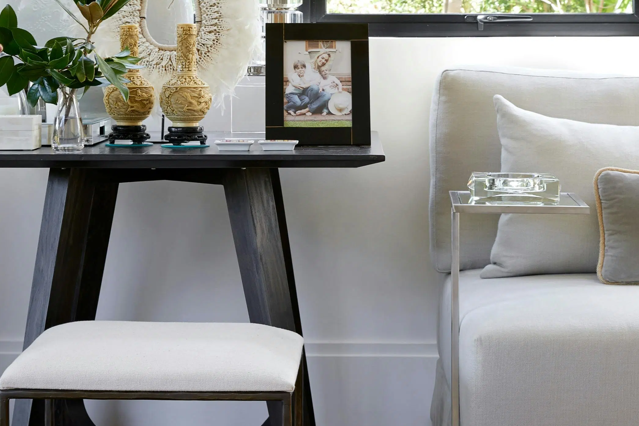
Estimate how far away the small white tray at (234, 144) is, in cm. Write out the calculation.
Opposite edges: (215, 145), (253, 145)
True size ~ 8.2 cm
Size in the image = 253 - 215 = 38 px
Focal length ~ 1130 px
Depth = focal length * true size / size in the image = 1130 * 8.2 / 38 = 243.8 cm
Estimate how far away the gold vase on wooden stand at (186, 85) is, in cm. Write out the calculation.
Opposite edges: (185, 23), (185, 143)
True size ~ 26.1 cm
Size in the image = 143 - 23 = 120 px
Depth = focal length * true size / size in the image = 1130 * 26.1 / 120 = 245.8 cm
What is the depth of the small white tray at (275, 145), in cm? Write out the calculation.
Opposite edges: (257, 143), (297, 144)
True size ~ 8.6 cm
Size in the image = sqrt((297 - 257)**2 + (144 - 143)**2) = 40 px
Depth = focal length * true size / size in the image = 1130 * 8.6 / 40 = 242.9 cm
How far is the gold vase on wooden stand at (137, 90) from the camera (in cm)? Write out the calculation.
Opposite edges: (132, 24), (128, 141)
True size ~ 25.5 cm
Size in the image = sqrt((132 - 128)**2 + (141 - 24)**2) = 117 px
Depth = focal length * true size / size in the image = 1130 * 25.5 / 117 = 246.3 cm
